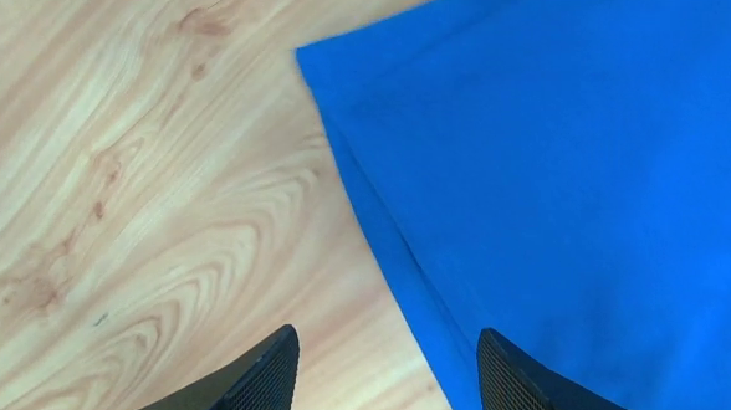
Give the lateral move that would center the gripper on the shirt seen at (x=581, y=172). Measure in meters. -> Right by 0.087 meters.
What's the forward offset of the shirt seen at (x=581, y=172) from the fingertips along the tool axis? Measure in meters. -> 0.095 meters.
